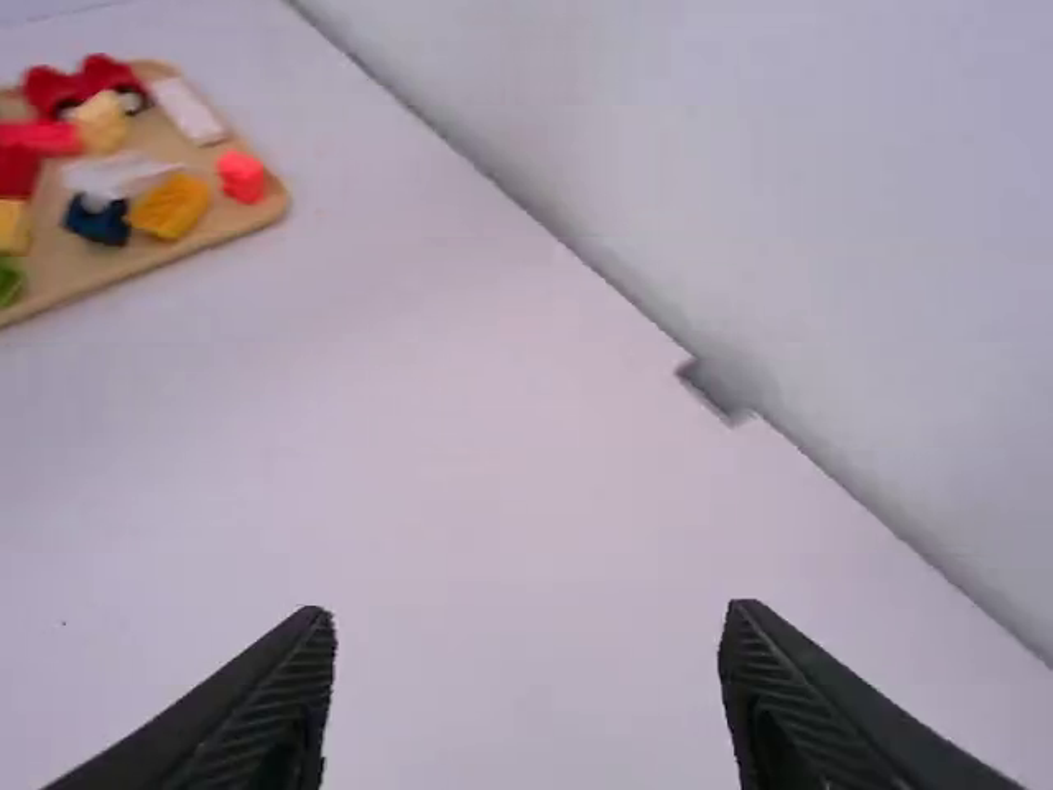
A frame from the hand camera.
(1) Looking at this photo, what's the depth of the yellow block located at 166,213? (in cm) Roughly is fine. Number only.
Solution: 51
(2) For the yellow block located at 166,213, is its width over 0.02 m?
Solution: Yep
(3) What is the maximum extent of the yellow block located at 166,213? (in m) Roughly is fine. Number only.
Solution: 0.06
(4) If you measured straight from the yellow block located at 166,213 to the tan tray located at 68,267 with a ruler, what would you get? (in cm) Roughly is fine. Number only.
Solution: 8
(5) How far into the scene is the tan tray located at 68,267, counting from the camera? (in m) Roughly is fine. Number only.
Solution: 0.49
